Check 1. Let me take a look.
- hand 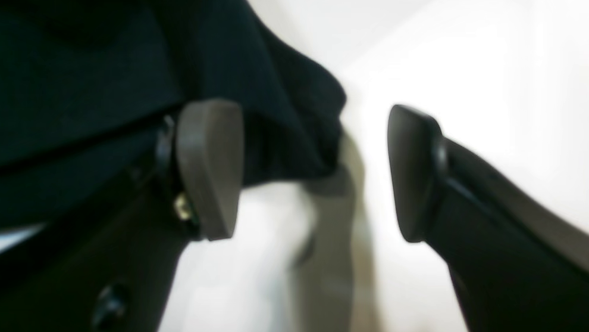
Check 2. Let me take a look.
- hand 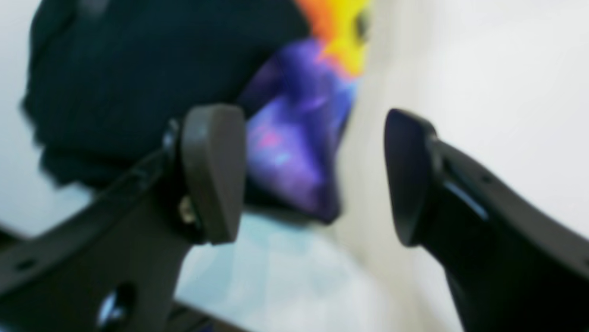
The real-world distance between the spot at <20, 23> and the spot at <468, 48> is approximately 35.6 cm.
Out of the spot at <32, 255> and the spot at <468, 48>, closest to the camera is the spot at <32, 255>.
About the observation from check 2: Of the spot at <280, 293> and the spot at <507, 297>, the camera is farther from the spot at <280, 293>.
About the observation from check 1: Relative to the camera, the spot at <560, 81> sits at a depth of 14.7 cm.
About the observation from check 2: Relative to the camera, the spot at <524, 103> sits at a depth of 15.9 cm.
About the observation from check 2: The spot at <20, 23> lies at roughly 28.7 cm from the camera.
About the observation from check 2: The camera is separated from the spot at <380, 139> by 18.2 cm.
